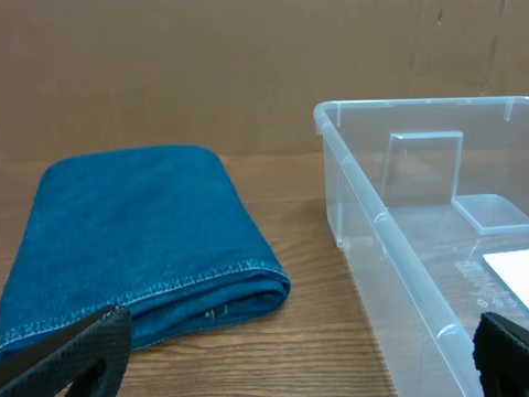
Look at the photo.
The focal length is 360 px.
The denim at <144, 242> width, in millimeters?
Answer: ~210 mm
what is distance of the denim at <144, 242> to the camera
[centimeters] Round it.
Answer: ~31 cm
